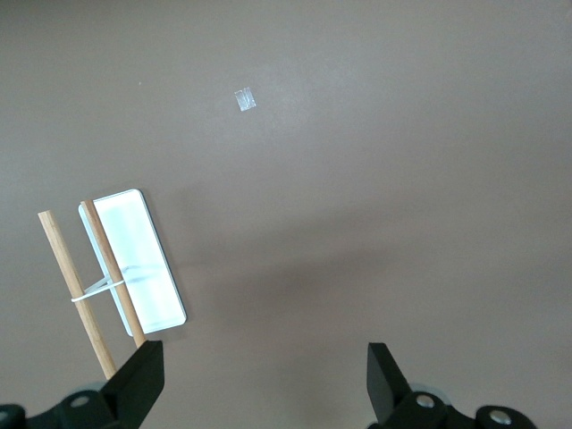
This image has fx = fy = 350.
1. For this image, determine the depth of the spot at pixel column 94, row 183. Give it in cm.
55.2 centimetres
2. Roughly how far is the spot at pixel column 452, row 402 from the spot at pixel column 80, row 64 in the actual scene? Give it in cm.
83.3 centimetres
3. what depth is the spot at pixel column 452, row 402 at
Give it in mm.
615 millimetres
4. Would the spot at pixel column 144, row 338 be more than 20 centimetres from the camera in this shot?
Yes
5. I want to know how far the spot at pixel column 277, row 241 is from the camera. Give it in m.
0.564 metres
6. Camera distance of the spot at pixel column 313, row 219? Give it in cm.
55.5 centimetres
